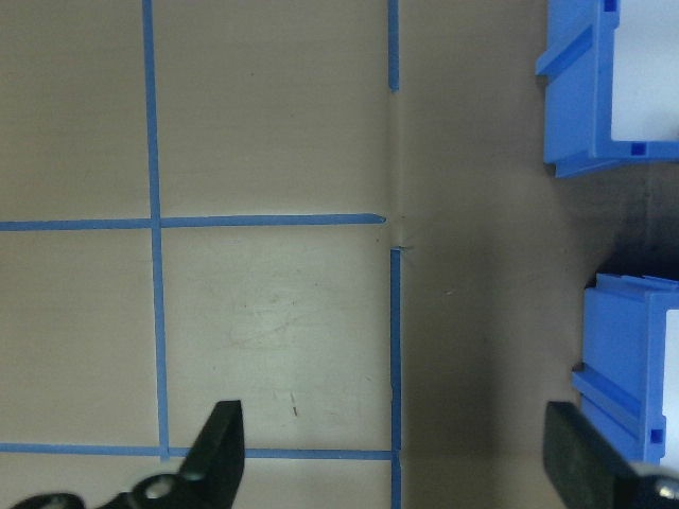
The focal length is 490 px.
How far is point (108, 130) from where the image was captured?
0.497 m

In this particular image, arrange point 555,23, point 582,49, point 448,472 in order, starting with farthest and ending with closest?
point 448,472
point 555,23
point 582,49

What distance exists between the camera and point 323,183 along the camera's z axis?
1.586 ft

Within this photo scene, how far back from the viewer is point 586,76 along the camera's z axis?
14.60 inches

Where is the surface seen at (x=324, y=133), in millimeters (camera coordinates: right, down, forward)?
(-19, -120, 480)

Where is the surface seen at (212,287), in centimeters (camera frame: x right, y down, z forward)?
(-13.3, 3.3, 49.7)

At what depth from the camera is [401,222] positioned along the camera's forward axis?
0.479 m

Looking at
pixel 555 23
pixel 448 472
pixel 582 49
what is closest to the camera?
pixel 582 49

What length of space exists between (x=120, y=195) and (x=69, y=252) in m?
0.081

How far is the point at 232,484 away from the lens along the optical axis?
0.433ft

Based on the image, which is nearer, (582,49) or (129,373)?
(582,49)

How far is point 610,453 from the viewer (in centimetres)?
11.2

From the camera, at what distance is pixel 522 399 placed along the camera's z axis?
0.479 metres

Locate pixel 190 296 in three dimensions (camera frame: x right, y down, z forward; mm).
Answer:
(-156, 42, 500)

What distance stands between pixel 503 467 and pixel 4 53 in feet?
2.147

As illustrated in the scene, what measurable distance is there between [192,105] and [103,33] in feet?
0.382

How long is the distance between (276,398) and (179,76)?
337mm

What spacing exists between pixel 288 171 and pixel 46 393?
0.348m

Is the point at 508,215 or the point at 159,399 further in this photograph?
the point at 159,399

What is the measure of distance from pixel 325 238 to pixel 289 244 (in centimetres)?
3.7

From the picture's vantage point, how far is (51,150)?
502 mm

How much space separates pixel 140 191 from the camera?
1.633ft

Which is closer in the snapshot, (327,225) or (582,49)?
(582,49)
